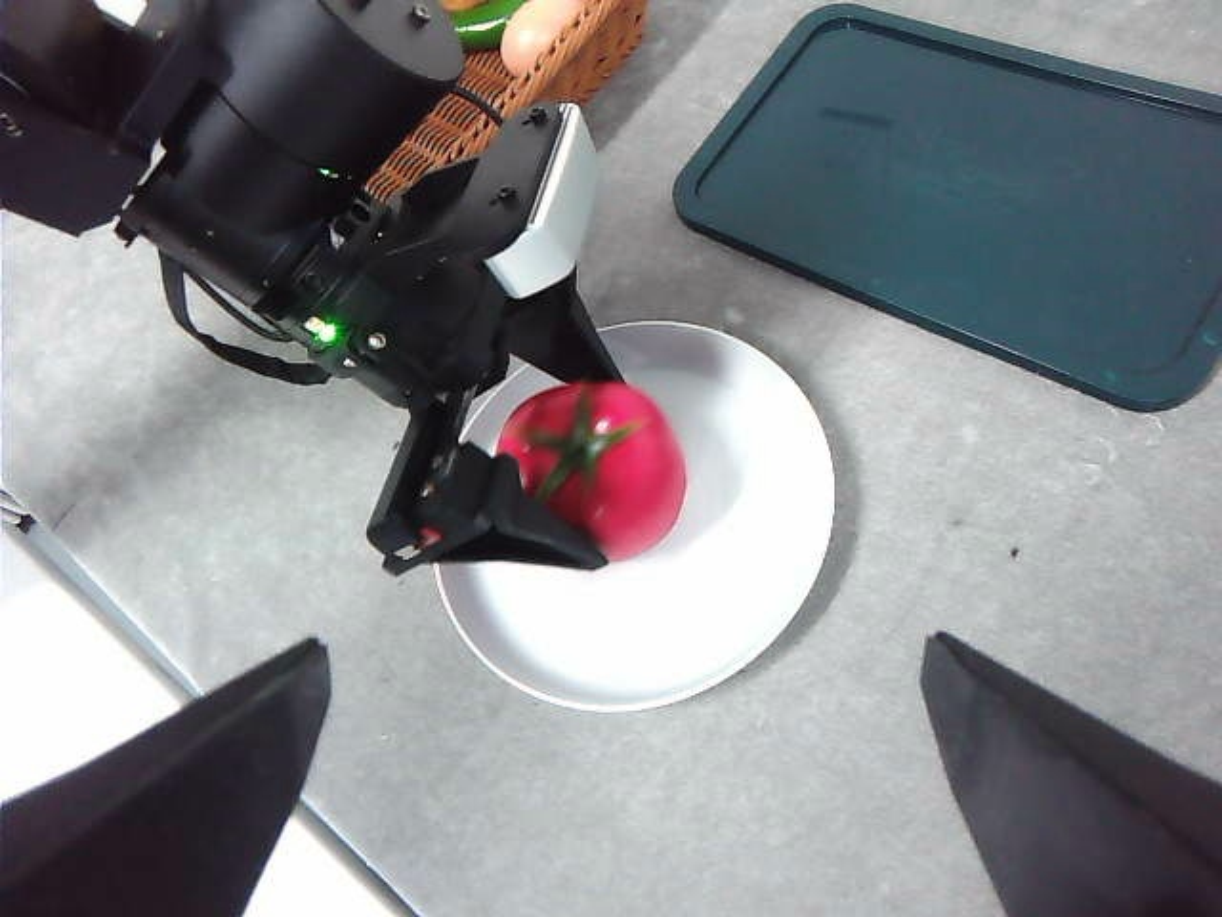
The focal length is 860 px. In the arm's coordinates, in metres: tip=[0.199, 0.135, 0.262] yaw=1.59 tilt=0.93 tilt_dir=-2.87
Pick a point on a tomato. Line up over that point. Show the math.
Tomato: at (602, 469)
Going straight down, the gripper lands at: (824, 843)
Offset right in the image ≈ -0.065 m
Offset up in the image ≈ 0.128 m
Image right, in the arm's axes = (cos(yaw), sin(yaw)) = (cos(1.59), sin(1.59)) = (-0.019, 1.000)
Image up, in the arm's axes = (-sin(yaw), cos(yaw)) = (-1.000, -0.019)
Move = offset right · image right + offset up · image up = -0.065 · (-0.019, 1.000) + 0.128 · (-1.000, -0.019) = (-0.127, -0.067) m
New position = tip + move = (0.199, 0.135) + (-0.127, -0.067) = (0.072, 0.068) m
Distance to move = √((-0.127)² + (-0.067)²) = 0.144 m
Lined up to begin with (within 0.02 m)? 0.144 ≥ 0.02, so no
